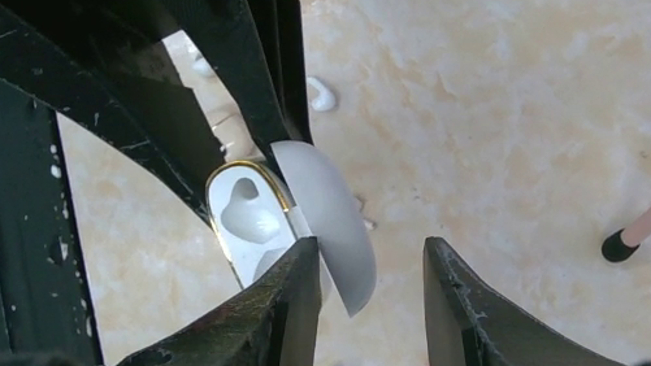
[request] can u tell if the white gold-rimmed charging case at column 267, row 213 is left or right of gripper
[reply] left
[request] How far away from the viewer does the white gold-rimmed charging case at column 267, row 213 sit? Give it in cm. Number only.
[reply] 16.2
